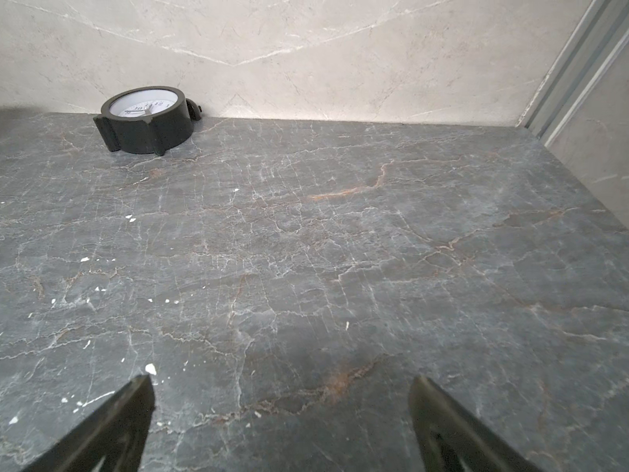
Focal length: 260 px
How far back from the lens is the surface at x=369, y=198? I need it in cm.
28.1cm
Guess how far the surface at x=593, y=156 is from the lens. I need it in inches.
13.3in
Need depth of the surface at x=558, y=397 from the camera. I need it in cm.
17.5cm
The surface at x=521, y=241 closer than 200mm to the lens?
no
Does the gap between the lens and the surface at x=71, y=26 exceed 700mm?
no
